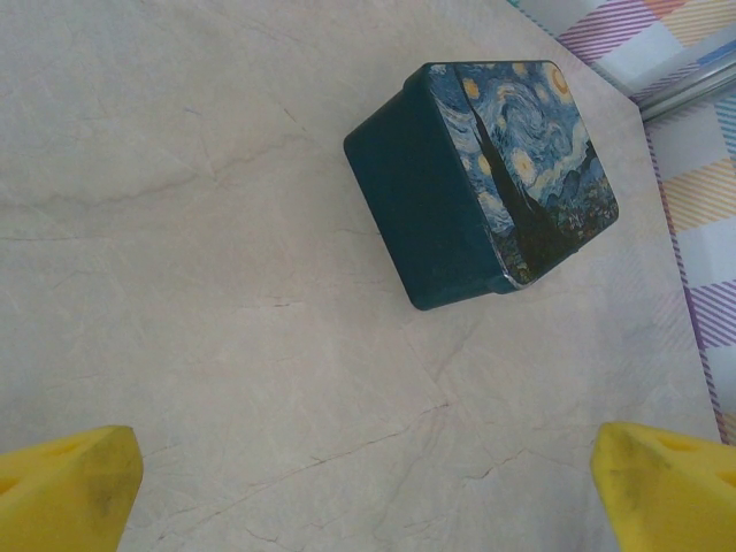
the camera and the spot at (424,143) less than 50 centimetres apart? (yes/no) -> Yes
Pick the nearer of the spot at (138,398) and the spot at (303,32). -> spot at (138,398)
The spot at (58,191) vs the spot at (634,67): is the first one nearer the camera? (yes/no) -> Yes
distance from the spot at (677,298) to the spot at (424,143), in cm? -> 51.6
What distance separates the spot at (677,298) from the camera, in cm? -> 57.8
87 centimetres: is the spot at (564,421) farther than that from the camera? (yes/no) -> No
Report the point-to-point distance between the spot at (634,67) and the spot at (138,398). Measure in cm. -> 75.4
